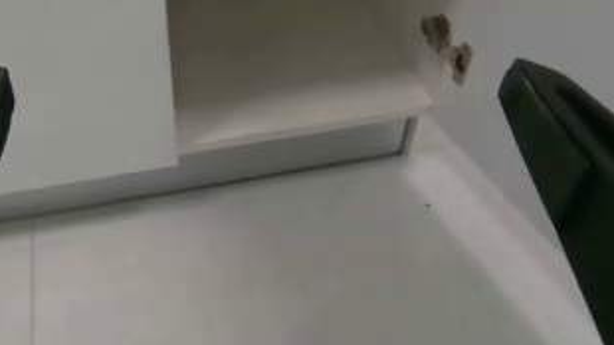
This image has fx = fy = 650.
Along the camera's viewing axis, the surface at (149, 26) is 26 inches out.
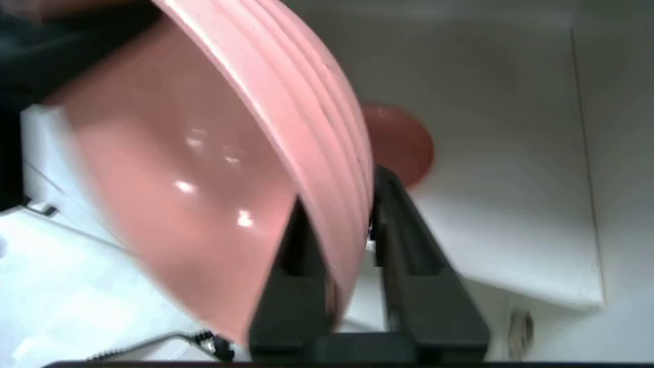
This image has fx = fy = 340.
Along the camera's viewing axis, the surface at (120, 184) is 6 inches out.
